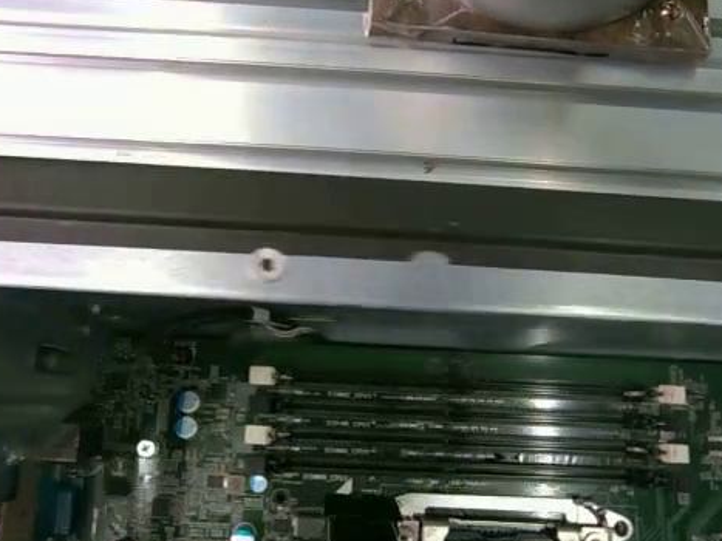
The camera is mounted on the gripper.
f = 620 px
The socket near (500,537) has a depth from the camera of 8.7 in.
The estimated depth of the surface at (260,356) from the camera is 9.2 in.
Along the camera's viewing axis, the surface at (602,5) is 10.9 in out.
